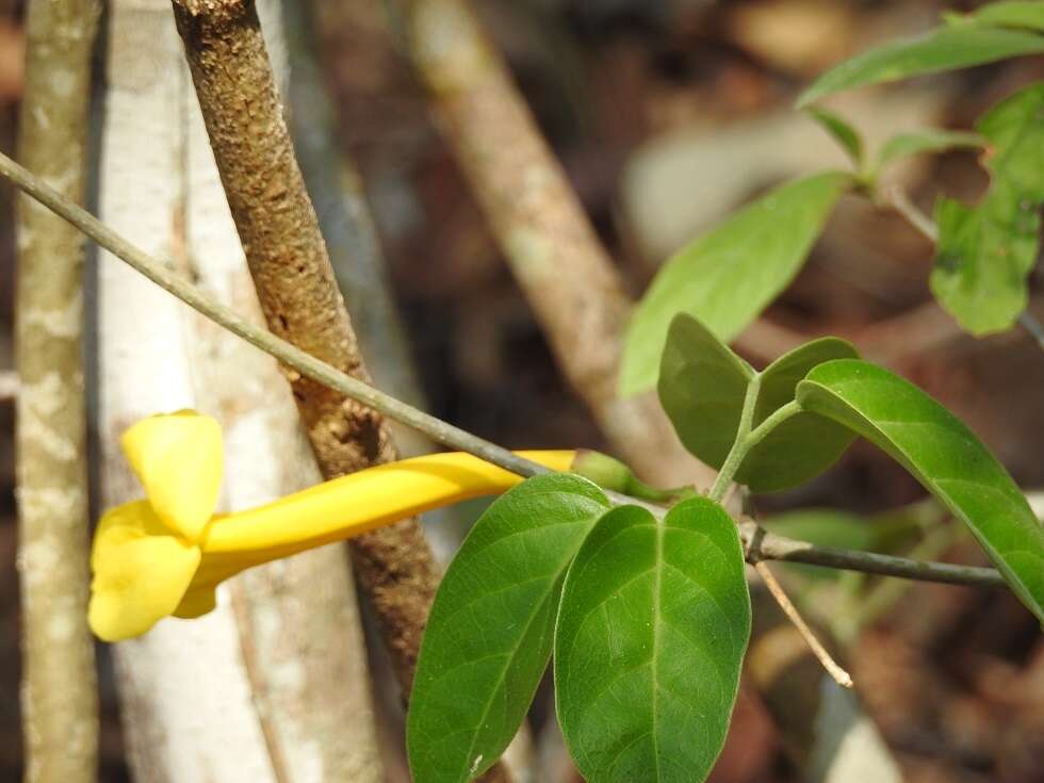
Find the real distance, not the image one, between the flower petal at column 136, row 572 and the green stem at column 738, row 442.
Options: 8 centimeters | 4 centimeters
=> 8 centimeters
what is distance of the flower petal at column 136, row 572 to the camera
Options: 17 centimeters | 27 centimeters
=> 27 centimeters
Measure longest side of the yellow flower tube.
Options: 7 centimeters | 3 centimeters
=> 7 centimeters
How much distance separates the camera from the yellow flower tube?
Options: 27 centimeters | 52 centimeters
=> 27 centimeters
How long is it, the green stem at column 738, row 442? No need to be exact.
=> 2 centimeters
